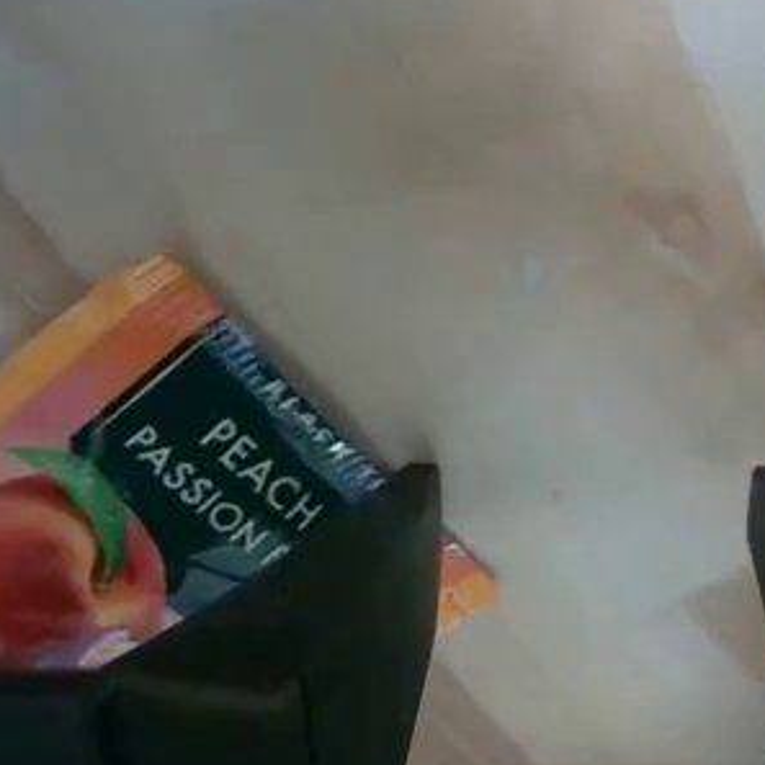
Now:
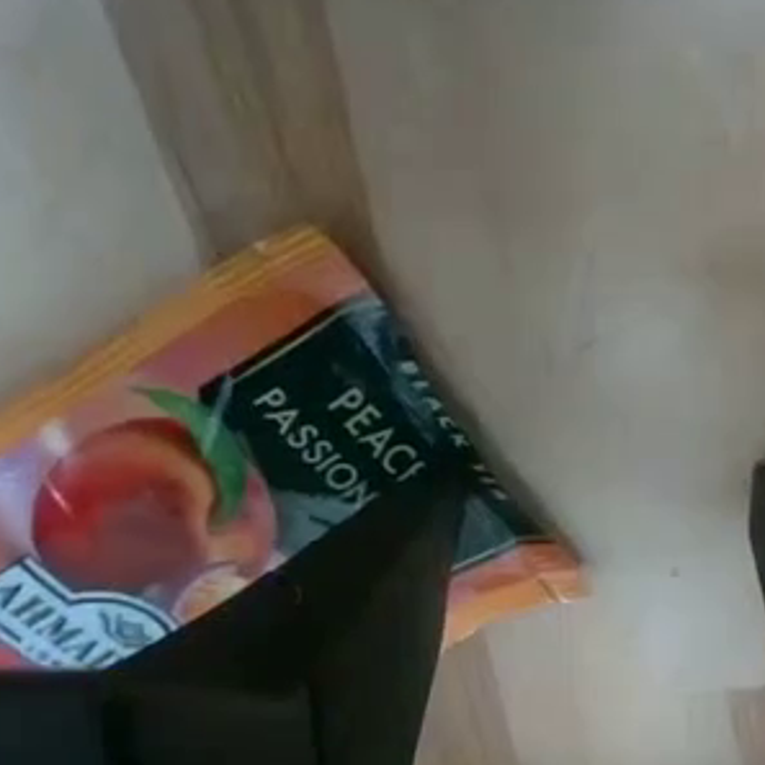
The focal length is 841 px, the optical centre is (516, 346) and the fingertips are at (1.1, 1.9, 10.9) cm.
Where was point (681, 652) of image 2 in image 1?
[617, 579]
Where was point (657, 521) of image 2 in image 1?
[519, 437]
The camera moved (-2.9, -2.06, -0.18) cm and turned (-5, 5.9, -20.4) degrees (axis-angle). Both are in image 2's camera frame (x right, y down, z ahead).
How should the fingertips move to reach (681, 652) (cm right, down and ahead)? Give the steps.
Same point in image 1: (617, 579)
Lens distortion: small
Corrected for the turn = (617, 579) rotated by (5, -5.9, 20.4) degrees = (458, 508)
Parallax in x = 458 - 681 = -223 px
Pixels from centre = 458 - 516 = -58 px
Depth = (focal length * move right - pixels from centre * move ahead) / parallax = (841 * (-2.9) - (-58) * (-0.18)) / (-223) = (-2438.9 - 10.44) / (-223) = -2449.34 / (-223) = 11.0 cm
Right of the camera = (x - centre x) * depth / focal length = (681 - 516) * 11.0 / 841 = 2.2 cm
Down from the camera = (y - centre y) * depth / focal length = (652 - 346) * 11.0 / 841 = 4.0 cm
From the fingertips = (right, down, depth) - fingertips = (2.2, 4.0, 11.0) - (1.1, 1.9, 10.9) = (1.1, 2.1, 0.1) cm
Between the fingers? no
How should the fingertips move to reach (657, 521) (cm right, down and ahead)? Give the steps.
Same point in image 1: (519, 437)
Lens distortion: small
Corrected for the turn = (519, 437) rotated by (5, -5.9, 20.4) degrees = (415, 345)
Parallax in x = 415 - 657 = -242 px
Pixels from centre = 415 - 516 = -101 px
Depth = (focal length * move right - pixels from centre * move ahead) / parallax = (841 * (-2.9) - (-101) * (-0.18)) / (-242) = (-2438.9 - 18.18) / (-242) = -2457.08 / (-242) = 10.2 cm
Right of the camera = (x - centre x) * depth / focal length = (657 - 516) * 10.2 / 841 = 1.7 cm
Down from the camera = (y - centre y) * depth / focal length = (521 - 346) * 10.2 / 841 = 2.1 cm
From the fingertips = (right, down, depth) - fingertips = (1.7, 2.1, 10.2) - (1.1, 1.9, 10.9) = (0.6, 0.2, -0.7) cm
Between the fingers? yes
